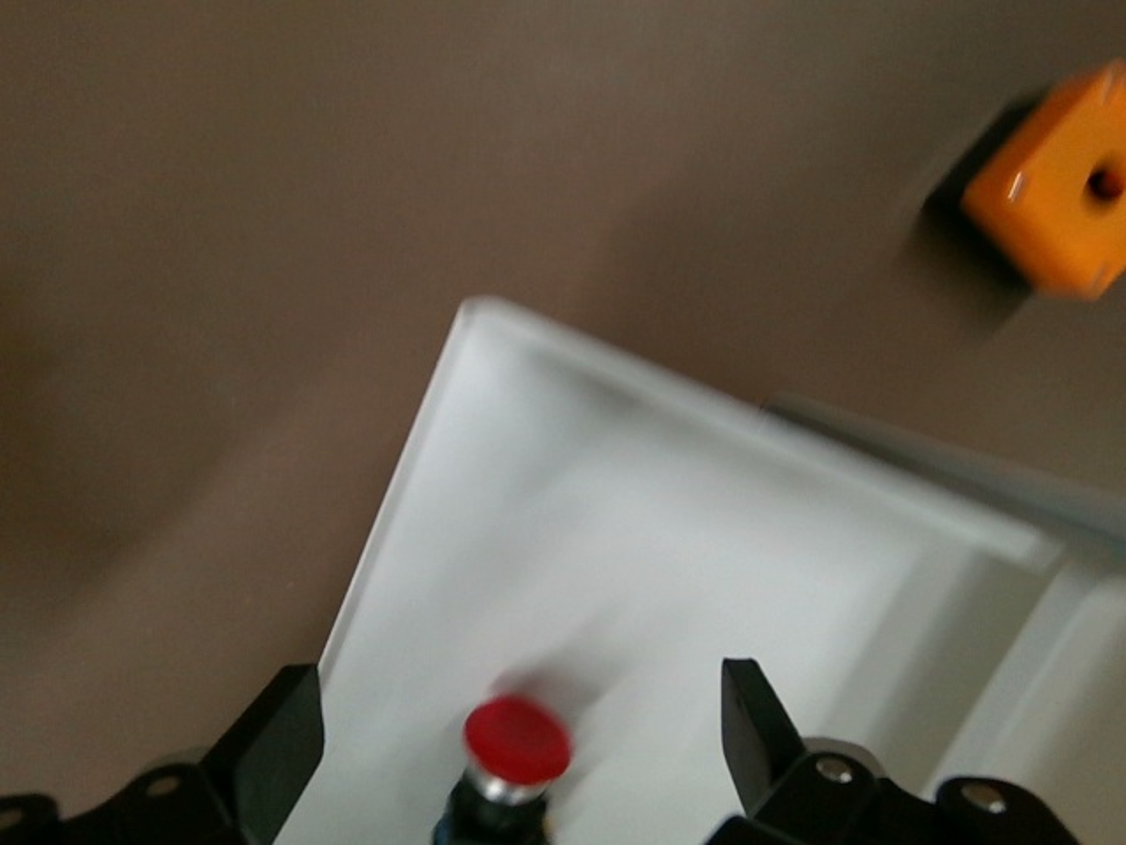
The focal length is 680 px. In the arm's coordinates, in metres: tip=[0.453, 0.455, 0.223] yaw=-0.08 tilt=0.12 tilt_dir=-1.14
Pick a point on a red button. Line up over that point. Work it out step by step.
Red button: pixel (518, 742)
Going straight down, the gripper lands at: (520, 546)
Gap right in the picture: about -0.003 m
Gap up in the picture: about -0.074 m
Picture right, in the arm's axes = (cos(yaw), sin(yaw)) = (cos(-0.08), sin(-0.08)) = (0.997, -0.080)
Picture up, in the arm's axes = (-sin(yaw), cos(yaw)) = (0.080, 0.997)
Move = gap right * picture right + gap up * picture up = -0.003 * (0.997, -0.080) + (-0.074) * (0.080, 0.997) = (-0.009, -0.074) m
Target = tip + move = (0.453, 0.455) + (-0.009, -0.074) = (0.444, 0.381) m
Distance to move = sqrt((-0.009)^2 + (-0.074)^2) = 0.075 m
Already lined up (within 0.02 m)? 0.075 >= 0.02, so no
